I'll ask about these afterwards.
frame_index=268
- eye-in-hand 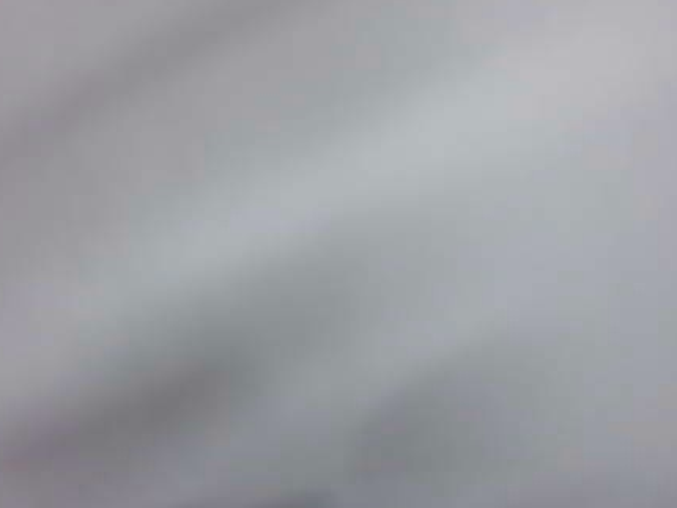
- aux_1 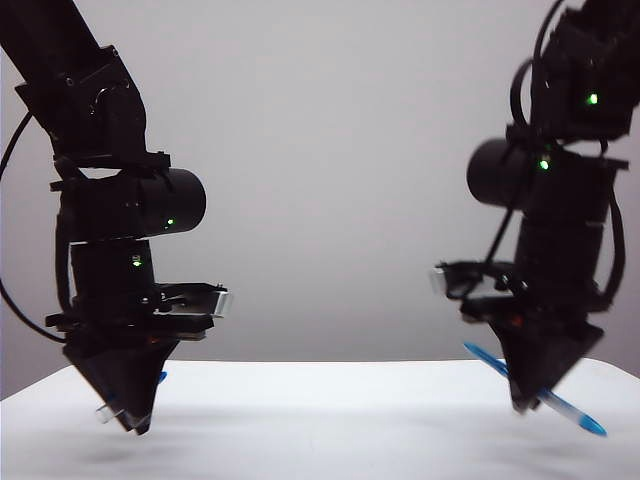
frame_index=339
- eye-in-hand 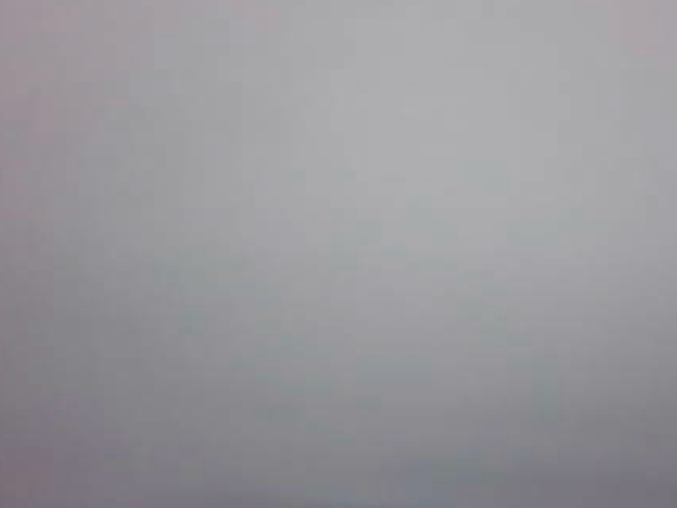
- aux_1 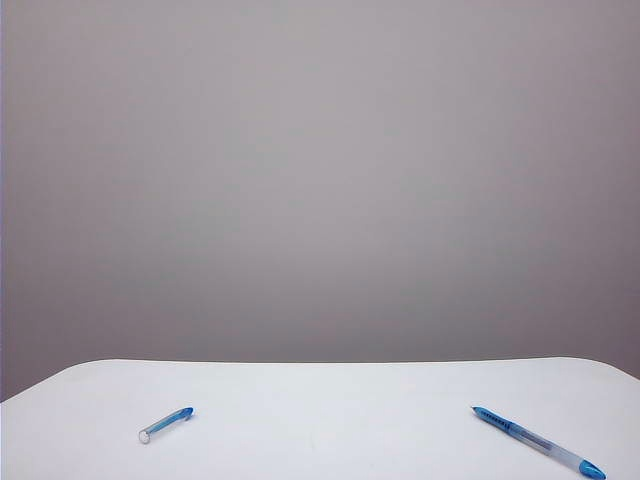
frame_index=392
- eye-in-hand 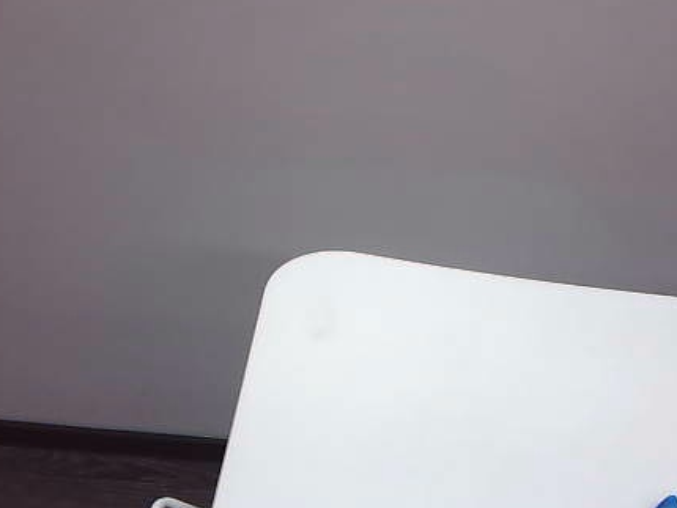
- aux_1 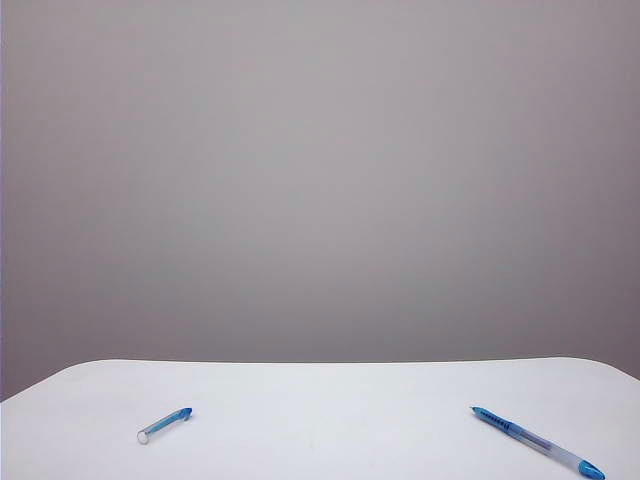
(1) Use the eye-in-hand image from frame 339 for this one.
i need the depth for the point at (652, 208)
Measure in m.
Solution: Approx. 0.77 m
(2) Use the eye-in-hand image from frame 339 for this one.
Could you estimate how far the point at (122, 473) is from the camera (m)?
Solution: Approx. 1.00 m
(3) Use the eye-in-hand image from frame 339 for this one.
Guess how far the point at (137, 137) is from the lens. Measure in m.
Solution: Approx. 0.81 m
